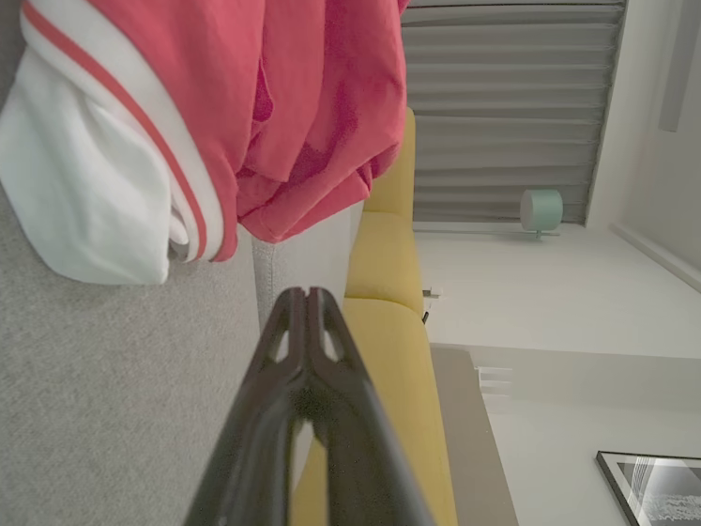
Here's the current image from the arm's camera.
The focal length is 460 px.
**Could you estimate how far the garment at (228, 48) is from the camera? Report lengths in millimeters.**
136 millimeters.

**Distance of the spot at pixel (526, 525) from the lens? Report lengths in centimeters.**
152.7 centimeters.

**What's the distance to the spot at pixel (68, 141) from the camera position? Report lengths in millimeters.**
120 millimeters.

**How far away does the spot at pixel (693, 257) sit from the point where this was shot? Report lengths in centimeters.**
289.2 centimeters.

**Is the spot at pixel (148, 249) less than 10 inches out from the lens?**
Yes.

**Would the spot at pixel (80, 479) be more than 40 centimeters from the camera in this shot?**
No.

